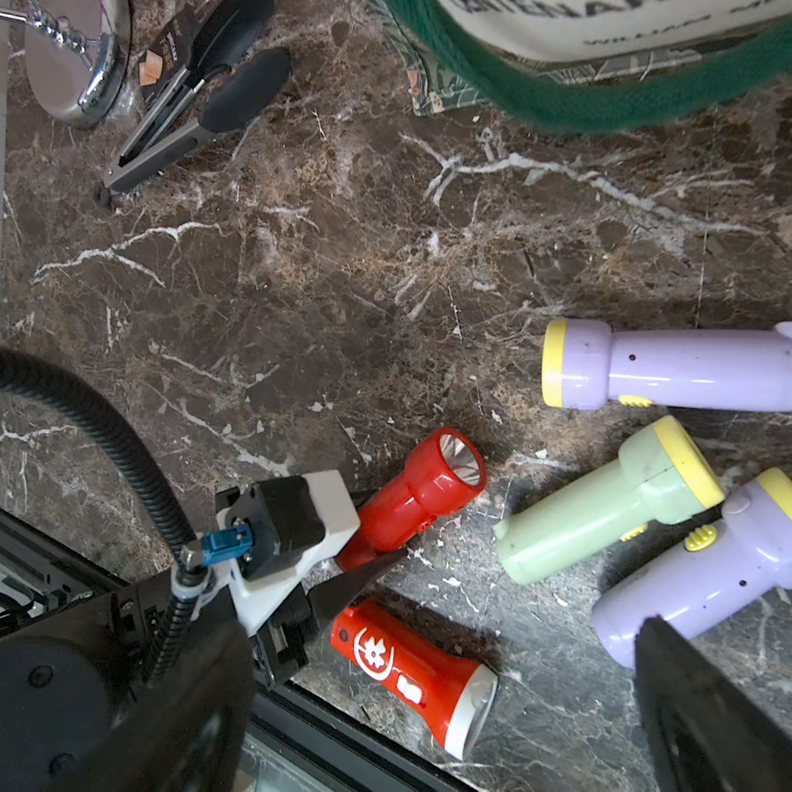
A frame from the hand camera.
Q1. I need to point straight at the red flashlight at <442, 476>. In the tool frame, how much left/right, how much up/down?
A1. You'd move 2 millimetres left and 69 millimetres down.

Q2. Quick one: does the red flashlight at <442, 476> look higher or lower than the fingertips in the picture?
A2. In the picture, the red flashlight at <442, 476> appears higher than the fingertips.

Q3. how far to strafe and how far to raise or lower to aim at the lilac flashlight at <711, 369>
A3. About 126 millimetres right and 3 millimetres up.

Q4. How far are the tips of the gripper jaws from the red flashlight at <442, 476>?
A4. I'd put it at 164 millimetres.

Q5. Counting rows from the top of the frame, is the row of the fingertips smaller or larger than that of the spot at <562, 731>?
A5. The row number is smaller for the fingertips.

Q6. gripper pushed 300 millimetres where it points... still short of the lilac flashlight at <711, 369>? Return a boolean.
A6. false

